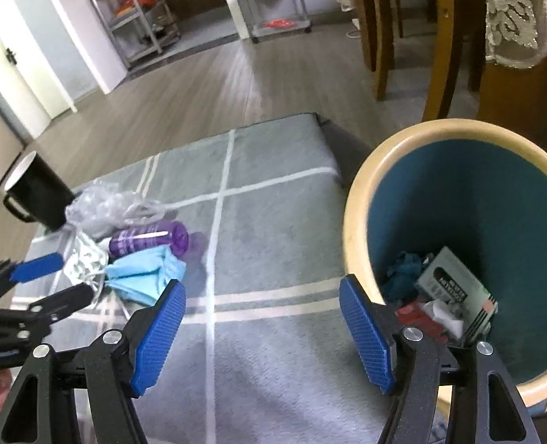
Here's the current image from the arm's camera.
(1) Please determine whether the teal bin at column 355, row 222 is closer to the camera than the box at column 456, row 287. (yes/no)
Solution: Yes
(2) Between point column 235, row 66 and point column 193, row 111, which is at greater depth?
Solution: point column 235, row 66
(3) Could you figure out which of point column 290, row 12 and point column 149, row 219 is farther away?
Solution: point column 290, row 12
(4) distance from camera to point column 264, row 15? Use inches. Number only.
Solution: 48.9
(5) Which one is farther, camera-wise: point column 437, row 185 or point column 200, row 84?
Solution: point column 200, row 84
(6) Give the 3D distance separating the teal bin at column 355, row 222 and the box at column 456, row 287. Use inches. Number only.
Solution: 9.1
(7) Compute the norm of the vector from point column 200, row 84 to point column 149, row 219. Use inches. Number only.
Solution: 40.3
